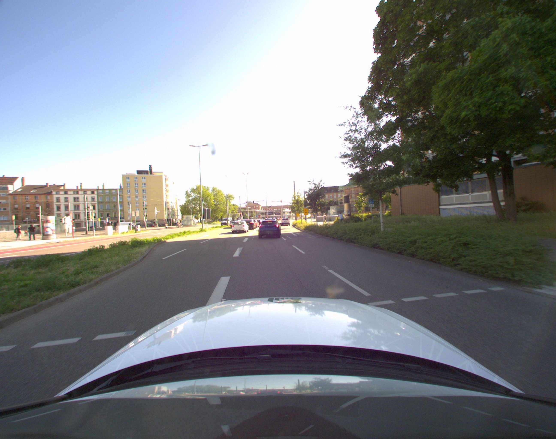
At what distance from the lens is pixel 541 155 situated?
7.66 meters

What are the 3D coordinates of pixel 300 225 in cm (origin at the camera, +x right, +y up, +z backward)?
(256, -102, -2910)

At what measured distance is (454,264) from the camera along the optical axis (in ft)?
18.4

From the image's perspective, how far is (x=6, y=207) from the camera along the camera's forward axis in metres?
78.3

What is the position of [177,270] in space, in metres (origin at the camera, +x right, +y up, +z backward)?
(-3.23, -1.61, -6.45)

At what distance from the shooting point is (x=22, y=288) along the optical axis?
4602 mm

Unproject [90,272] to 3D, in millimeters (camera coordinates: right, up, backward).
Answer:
(-5475, -1528, -5958)

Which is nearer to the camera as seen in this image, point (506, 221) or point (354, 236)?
point (354, 236)

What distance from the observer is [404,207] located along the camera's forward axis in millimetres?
28940

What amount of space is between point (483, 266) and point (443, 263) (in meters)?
1.04

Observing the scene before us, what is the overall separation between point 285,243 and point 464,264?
8.82 meters

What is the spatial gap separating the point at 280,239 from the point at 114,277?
34.2ft

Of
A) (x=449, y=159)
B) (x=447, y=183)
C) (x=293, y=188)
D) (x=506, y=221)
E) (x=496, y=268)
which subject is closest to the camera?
(x=496, y=268)

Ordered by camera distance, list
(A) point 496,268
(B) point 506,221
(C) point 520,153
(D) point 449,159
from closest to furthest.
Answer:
(A) point 496,268, (C) point 520,153, (B) point 506,221, (D) point 449,159

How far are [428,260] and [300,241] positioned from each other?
8.09 meters

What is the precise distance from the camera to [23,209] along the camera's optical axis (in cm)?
7958

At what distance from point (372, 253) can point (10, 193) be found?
128m

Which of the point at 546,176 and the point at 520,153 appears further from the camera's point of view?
the point at 546,176

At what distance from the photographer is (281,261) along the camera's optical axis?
7.44 m

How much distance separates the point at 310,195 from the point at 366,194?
10457mm

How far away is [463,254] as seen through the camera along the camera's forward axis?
5575 mm

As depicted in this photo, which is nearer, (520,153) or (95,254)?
(520,153)

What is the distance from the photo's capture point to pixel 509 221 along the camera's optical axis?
12.1 metres
